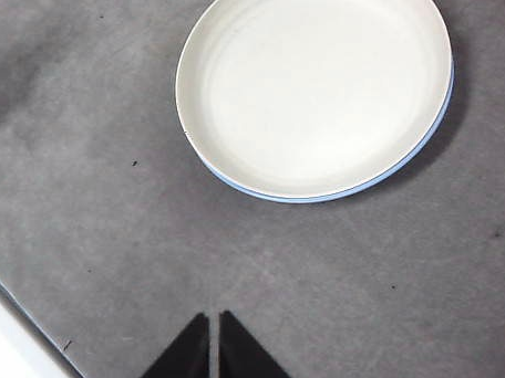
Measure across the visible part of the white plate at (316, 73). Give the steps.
Real size ≈ 19.9 cm
Opposite edges: (180, 118), (448, 38)
Size in the image = √((448 − 180)² + (118 − 38)²) = 280 px
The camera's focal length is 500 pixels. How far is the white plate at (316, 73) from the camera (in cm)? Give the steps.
Distance = focal length × real size ÷ size in the image = 500 × 19.9 ÷ 280 = 35.5 cm
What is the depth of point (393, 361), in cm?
31.1
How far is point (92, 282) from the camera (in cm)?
40.0
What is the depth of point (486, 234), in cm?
31.9
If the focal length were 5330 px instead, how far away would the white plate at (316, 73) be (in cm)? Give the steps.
Distance = focal length × real size ÷ size in the image = 5330 × 19.9 ÷ 280 = 378.8 cm
